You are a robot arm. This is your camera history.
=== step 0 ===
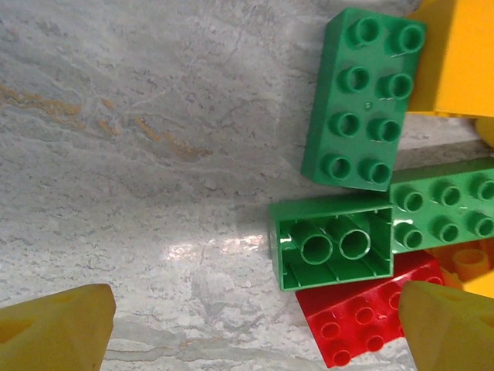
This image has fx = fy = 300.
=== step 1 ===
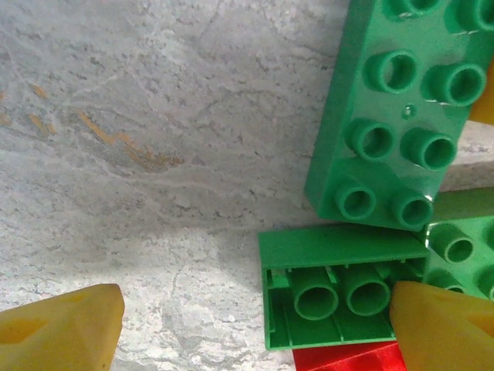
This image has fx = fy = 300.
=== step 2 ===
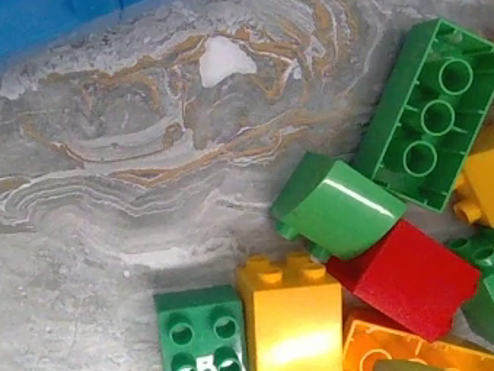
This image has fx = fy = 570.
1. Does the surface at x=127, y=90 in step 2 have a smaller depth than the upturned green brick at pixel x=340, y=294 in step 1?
no
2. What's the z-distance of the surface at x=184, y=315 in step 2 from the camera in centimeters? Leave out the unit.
20.7
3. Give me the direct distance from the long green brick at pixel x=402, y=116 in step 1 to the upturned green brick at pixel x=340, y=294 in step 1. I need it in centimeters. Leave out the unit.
5.7
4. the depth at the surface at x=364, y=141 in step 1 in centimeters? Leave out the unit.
7.6
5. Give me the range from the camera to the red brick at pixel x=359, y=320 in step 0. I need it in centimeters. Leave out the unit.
13.2
